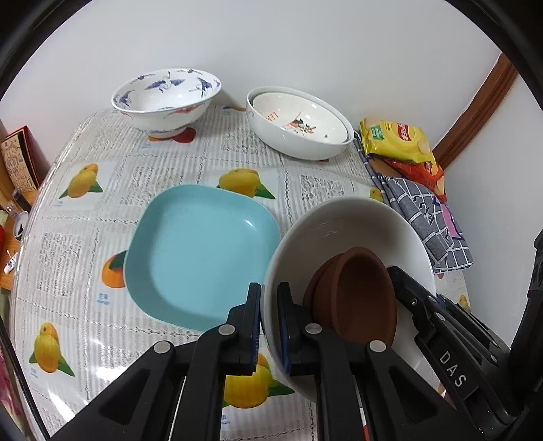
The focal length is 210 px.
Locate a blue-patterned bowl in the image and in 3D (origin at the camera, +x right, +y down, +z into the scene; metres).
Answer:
[166, 98], at (-0.190, -0.257, 0.295)

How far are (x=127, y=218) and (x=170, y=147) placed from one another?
0.14m

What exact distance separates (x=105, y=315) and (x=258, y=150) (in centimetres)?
31.5

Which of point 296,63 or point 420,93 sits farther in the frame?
point 420,93

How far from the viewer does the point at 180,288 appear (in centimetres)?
18.3

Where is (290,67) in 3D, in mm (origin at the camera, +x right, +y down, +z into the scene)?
(43, -330, 310)

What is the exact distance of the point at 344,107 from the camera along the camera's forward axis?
0.40 m

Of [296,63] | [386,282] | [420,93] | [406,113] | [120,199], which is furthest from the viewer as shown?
[406,113]

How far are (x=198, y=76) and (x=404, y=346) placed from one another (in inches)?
18.16

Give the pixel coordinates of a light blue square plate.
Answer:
(200, 251)

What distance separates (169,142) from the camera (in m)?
0.28

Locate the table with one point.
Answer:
(85, 231)

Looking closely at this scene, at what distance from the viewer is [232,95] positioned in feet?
1.16

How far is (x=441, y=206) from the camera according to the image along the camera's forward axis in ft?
1.21

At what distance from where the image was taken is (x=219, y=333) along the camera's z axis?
0.07 m

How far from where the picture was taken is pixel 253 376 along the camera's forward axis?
173 millimetres

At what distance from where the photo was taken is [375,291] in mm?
121

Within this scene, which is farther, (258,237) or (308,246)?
(258,237)

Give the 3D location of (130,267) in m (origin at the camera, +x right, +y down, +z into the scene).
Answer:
(-0.123, 0.028, 0.155)

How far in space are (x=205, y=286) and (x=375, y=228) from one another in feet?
0.52
